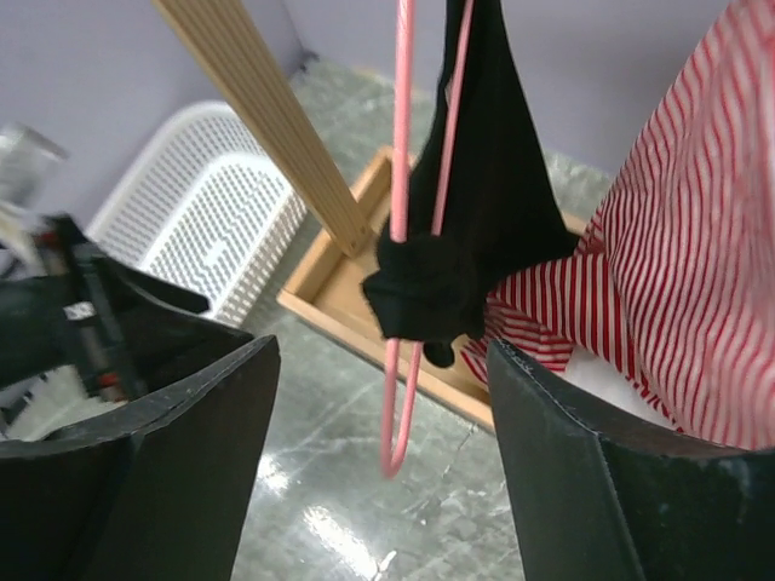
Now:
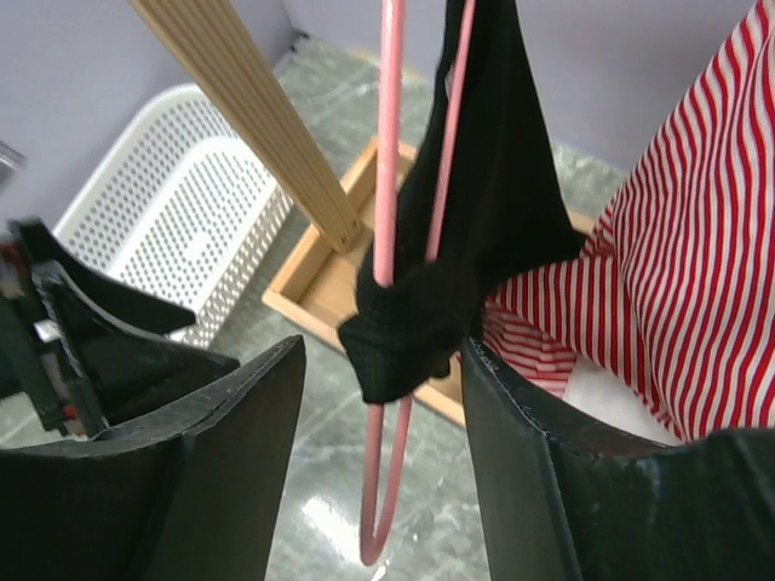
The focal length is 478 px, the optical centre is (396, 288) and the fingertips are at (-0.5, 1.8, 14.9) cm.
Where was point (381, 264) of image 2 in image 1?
[397, 224]
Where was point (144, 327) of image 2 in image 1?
[172, 303]
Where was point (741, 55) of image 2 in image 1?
[703, 67]
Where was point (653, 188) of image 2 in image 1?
[635, 187]
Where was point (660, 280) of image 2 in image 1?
[641, 269]
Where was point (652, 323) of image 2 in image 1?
[634, 306]
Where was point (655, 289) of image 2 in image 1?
[637, 278]
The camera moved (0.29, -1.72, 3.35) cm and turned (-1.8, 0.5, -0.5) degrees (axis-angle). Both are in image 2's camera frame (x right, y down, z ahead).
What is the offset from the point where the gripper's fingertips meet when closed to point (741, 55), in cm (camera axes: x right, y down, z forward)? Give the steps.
Same point in image 1: (703, 67)
Lens distortion: small
Without the rotation = (703, 67) rotated by (1.8, -0.5, 0.5) degrees = (704, 53)
Parallax in x = 704 - 741 = -37 px
Pixels from centre = 704 - 396 = 308 px
Depth = (focal length · move right - pixels from centre · move ahead) / parallax = (478 · 0.29 - 308 · 3.35) / (-37) = (138.62 - 1031.8) / (-37) = -893.18 / (-37) = 24.1 cm
Right of the camera ≈ 17.7 cm
Down from the camera ≈ -11.9 cm
From the fingertips = (right, down, depth) - fingertips = (17.7, -11.9, 24.1) - (-0.5, 1.8, 14.9) = (18.2, -13.7, 9.2) cm
Would closing now pinch that exact spot? no
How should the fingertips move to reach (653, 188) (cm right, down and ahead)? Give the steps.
Same point in image 1: (635, 187)
Lens distortion: small
Without the rotation = (635, 187) rotated by (1.8, -0.5, 0.5) degrees = (632, 174)
Parallax in x = 632 - 653 = -21 px
Pixels from centre = 632 - 396 = 236 px
Depth = (focal length · move right - pixels from centre · move ahead) / parallax = (478 · 0.29 - 236 · 3.35) / (-21) = (138.62 - 790.6) / (-21) = -651.98 / (-21) = 31.0 cm
Right of the camera ≈ 16.8 cm
Down from the camera ≈ -6.6 cm
From the fingertips = (right, down, depth) - fingertips = (16.8, -6.6, 31.0) - (-0.5, 1.8, 14.9) = (17.3, -8.4, 16.1) cm
Would closing now pinch that exact spot? no
